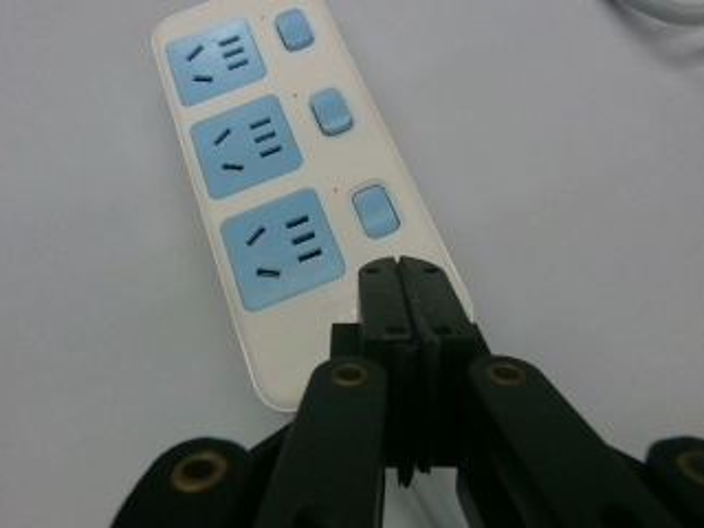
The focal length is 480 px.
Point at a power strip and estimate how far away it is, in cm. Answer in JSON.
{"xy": [309, 196], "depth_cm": 16.0}
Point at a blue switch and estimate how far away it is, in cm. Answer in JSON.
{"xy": [379, 221], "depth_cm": 15.5}
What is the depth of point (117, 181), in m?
0.204
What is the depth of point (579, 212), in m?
0.181
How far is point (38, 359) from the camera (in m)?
0.180
